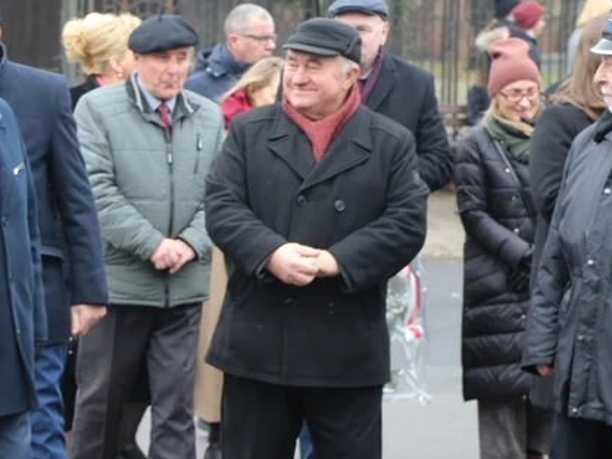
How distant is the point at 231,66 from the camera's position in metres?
9.16

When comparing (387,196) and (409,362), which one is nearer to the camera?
(387,196)

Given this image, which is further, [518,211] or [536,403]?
[518,211]

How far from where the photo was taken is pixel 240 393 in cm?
616

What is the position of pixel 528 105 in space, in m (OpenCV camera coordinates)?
(0.91, -0.51, 7.74)

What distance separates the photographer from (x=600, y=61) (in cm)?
643

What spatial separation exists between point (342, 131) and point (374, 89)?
1583mm

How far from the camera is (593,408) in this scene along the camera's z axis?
551 centimetres

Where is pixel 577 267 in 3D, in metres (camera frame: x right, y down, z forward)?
(0.80, 0.11, 5.61)

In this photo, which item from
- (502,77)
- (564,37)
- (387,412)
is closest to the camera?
(502,77)

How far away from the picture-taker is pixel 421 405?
9887 millimetres

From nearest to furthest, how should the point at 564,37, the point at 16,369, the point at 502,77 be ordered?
the point at 16,369, the point at 502,77, the point at 564,37

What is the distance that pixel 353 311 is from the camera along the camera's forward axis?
19.9 feet

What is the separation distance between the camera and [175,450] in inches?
286

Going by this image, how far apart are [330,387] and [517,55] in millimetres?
2215

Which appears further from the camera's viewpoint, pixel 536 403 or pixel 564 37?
pixel 564 37

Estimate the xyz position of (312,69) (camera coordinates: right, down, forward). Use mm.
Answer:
(21, -515, 6096)

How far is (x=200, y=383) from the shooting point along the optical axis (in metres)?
8.14

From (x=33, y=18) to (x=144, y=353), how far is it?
571 inches

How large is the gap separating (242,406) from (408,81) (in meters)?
2.09

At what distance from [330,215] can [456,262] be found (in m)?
9.37

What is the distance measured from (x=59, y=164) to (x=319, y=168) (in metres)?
0.93

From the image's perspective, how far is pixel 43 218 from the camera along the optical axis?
644 cm
